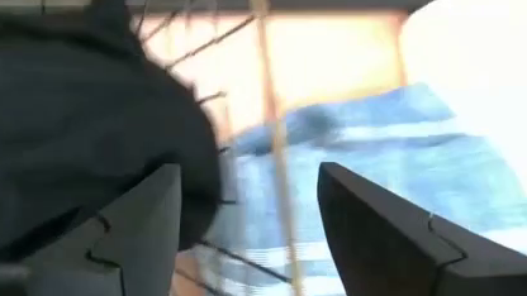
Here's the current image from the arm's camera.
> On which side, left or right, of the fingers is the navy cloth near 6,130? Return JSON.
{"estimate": "left"}
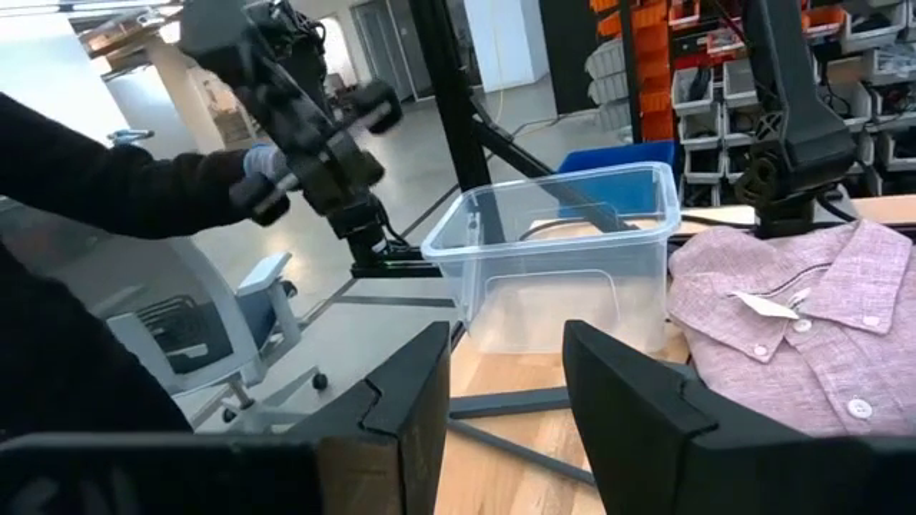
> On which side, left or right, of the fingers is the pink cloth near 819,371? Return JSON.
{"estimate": "right"}
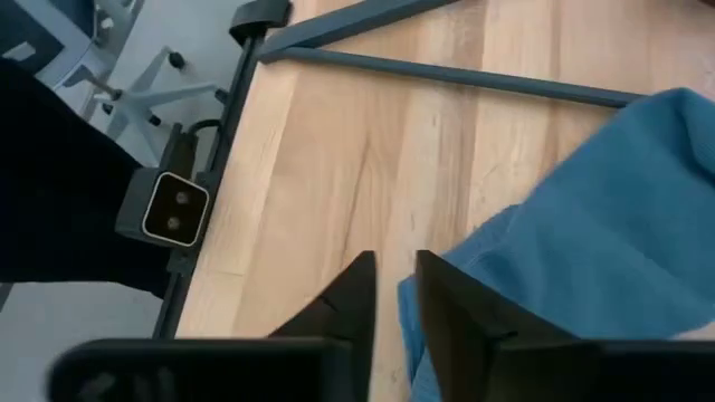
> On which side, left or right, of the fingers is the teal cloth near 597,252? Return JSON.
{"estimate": "right"}
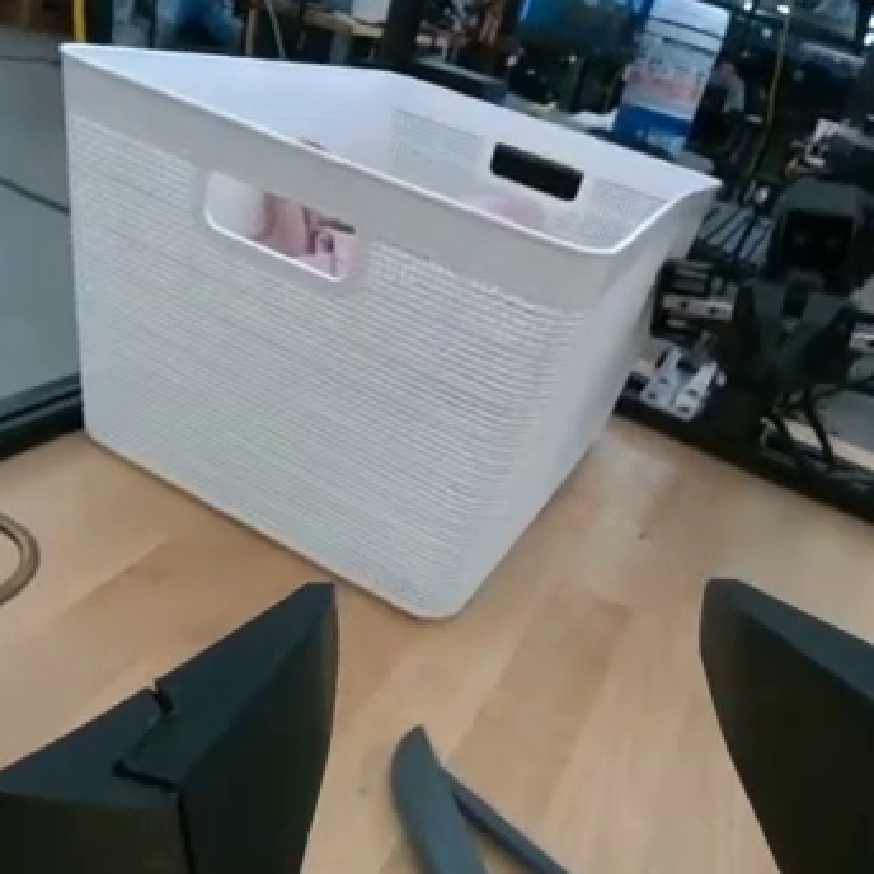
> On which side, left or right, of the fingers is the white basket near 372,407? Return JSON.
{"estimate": "left"}
